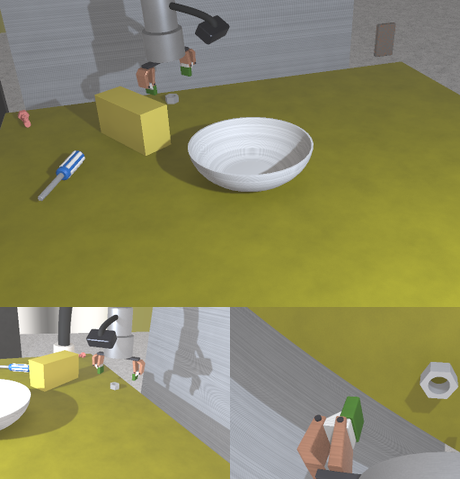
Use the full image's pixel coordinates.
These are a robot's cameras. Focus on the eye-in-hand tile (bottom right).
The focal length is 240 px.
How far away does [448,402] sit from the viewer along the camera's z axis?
191 mm

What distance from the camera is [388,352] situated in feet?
0.589

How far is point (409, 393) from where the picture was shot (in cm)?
19.8

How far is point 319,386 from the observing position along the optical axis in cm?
60.2

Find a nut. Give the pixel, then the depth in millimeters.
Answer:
[439,388], 178 millimeters

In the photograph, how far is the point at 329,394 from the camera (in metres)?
0.606
